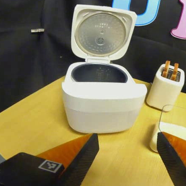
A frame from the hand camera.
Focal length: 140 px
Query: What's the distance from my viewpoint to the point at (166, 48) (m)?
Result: ~0.639 metres
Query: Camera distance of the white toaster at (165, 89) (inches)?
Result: ~18.5 inches
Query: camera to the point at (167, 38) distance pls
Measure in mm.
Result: ~607 millimetres
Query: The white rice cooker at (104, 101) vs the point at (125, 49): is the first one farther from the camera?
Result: no
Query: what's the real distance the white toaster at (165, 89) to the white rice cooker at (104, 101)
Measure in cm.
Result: ~29.4 centimetres
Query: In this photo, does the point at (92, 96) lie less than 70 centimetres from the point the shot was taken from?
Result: yes
